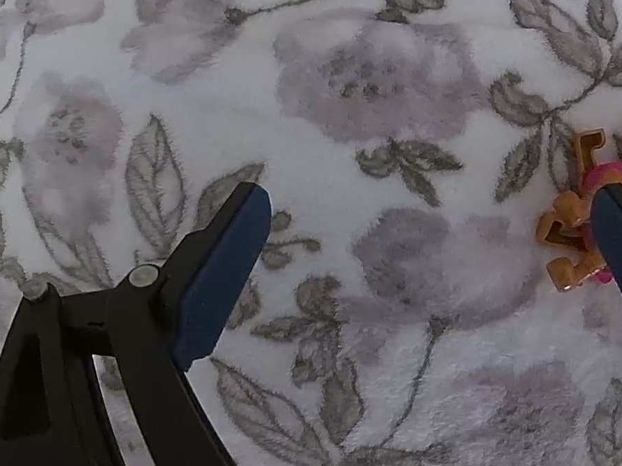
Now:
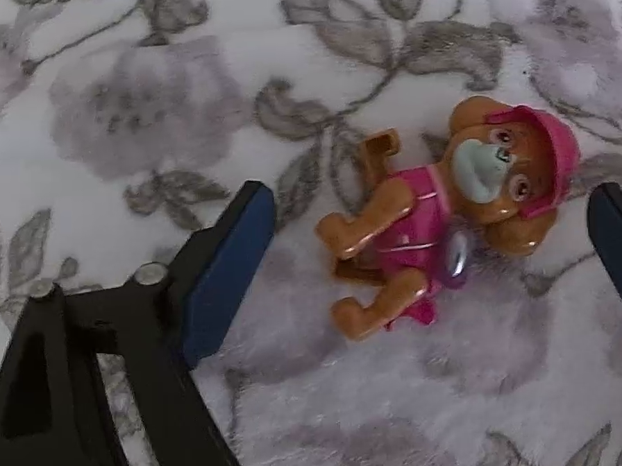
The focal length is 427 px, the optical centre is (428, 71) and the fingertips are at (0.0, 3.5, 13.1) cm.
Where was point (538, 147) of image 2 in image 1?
out of view
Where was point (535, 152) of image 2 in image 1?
out of view
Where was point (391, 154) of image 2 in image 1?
[597, 148]
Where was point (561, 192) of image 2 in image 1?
out of view
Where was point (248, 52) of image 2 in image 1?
[488, 44]
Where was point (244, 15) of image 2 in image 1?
[479, 9]
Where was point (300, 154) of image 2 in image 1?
[526, 138]
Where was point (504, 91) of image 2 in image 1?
out of view
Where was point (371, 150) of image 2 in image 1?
[584, 143]
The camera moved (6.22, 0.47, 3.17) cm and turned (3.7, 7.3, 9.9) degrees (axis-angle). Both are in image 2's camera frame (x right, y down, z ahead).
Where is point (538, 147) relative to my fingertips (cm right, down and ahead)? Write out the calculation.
Match in image 1: out of view, so can't triangulate
Depth ≈ 11.5 cm
Right of the camera = (x − centre x) × depth / focal length = (538 − 428) × 11.5 / 427 = 3.0 cm
Down from the camera = (y − centre y) × depth / focal length = (147 − 71) × 11.5 / 427 = 2.0 cm
From the fingertips = (right, down, depth) − fingertips = (3.0, 2.0, 11.5) − (0.0, 3.5, 13.1) = (3.0, -1.5, -1.6) cm
Between the fingers? maybe
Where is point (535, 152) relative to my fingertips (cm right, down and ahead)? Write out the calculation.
Match in image 1: out of view, so can't triangulate
Depth ≈ 11.5 cm
Right of the camera ≈ 3.0 cm
Down from the camera ≈ 2.3 cm
From the fingertips = (right, down, depth) − fingertips = (3.0, 2.3, 11.5) − (0.0, 3.5, 13.1) = (3.0, -1.2, -1.6) cm
Between the fingers? maybe
